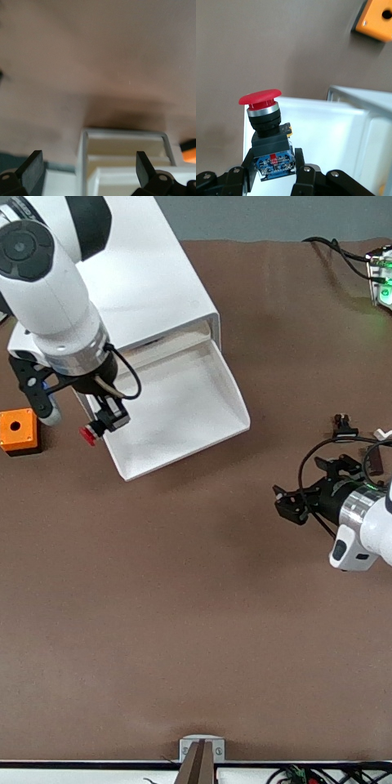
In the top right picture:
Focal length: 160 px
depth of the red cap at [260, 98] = 0.139 m.
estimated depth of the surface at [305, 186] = 0.090 m.
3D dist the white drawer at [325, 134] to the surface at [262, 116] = 0.181 m.
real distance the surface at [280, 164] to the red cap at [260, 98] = 0.064 m.
